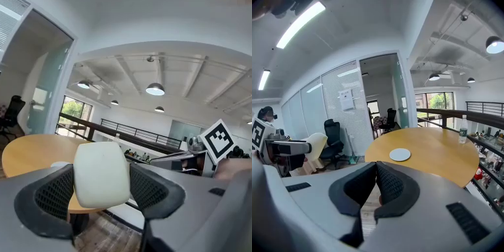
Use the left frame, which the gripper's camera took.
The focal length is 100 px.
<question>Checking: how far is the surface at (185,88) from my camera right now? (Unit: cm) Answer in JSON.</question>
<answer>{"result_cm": 486.9}</answer>
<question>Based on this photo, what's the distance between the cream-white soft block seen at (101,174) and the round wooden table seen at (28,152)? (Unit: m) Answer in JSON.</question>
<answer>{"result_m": 0.696}</answer>
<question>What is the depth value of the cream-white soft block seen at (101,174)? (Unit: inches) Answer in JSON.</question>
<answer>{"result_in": 3.2}</answer>
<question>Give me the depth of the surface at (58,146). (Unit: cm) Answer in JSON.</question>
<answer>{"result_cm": 71.0}</answer>
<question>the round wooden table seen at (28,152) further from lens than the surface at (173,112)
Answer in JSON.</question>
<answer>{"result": false}</answer>
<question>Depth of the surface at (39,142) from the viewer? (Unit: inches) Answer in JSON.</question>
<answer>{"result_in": 24.7}</answer>
